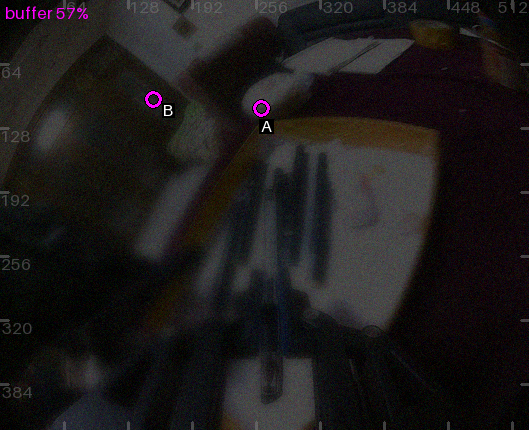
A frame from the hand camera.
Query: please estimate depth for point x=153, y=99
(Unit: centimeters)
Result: 221.9 centimetres.
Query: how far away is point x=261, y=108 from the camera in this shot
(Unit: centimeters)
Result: 27.8 centimetres.
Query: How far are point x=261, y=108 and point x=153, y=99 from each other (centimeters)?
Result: 302.5 centimetres.
